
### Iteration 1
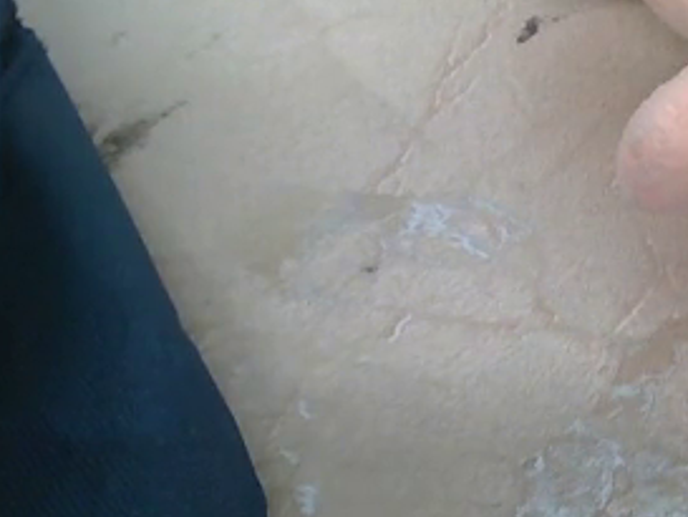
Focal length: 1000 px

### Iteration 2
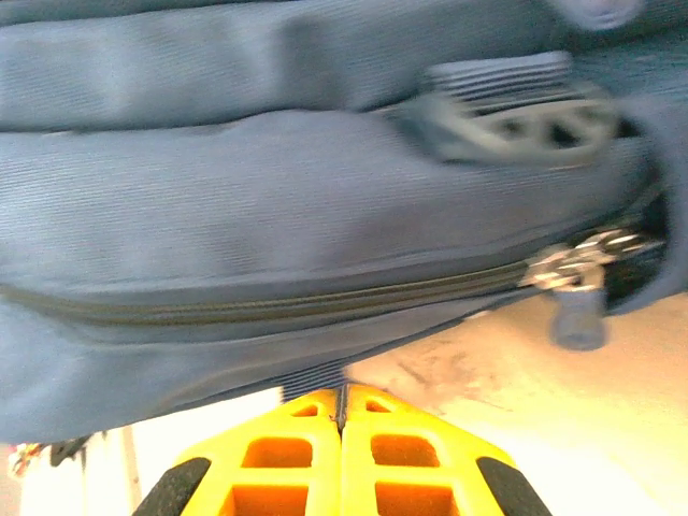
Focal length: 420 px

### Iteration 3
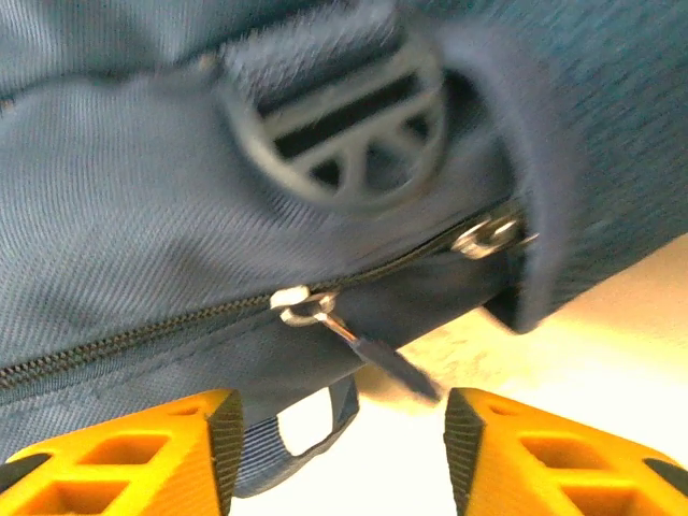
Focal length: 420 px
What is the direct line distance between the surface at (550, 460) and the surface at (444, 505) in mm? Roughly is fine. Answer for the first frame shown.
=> 18 mm.
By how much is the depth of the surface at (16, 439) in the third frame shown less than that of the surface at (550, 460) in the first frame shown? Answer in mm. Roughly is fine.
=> 58 mm.
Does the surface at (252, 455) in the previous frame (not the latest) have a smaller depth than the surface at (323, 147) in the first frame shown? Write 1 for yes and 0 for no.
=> 1
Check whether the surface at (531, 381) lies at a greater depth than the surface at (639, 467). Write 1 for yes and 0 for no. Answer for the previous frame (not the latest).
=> 1
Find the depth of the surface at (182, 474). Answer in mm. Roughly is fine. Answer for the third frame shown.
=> 63 mm.
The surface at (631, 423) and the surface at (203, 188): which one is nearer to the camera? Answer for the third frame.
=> The surface at (203, 188).
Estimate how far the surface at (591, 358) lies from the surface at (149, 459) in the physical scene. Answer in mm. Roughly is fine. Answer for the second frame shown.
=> 341 mm.
